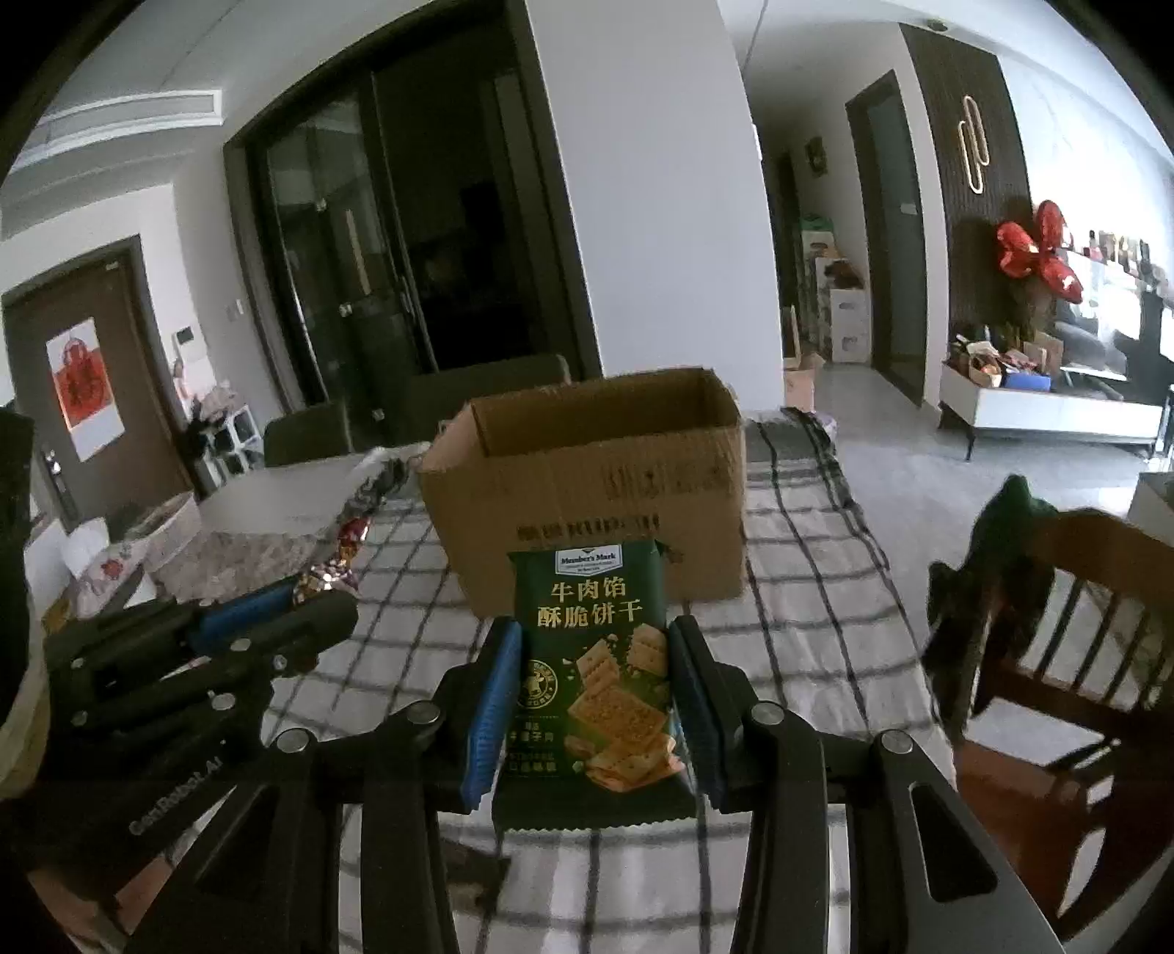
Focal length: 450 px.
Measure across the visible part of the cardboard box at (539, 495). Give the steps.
Actual size ≈ 22.3 cm
Endpoints: (425, 504), (744, 480)
Apparent size = √((744 − 425)² + (504 − 480)²) = 320 px
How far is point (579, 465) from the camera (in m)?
0.29
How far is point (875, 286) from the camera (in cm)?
252.5
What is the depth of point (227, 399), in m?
1.69
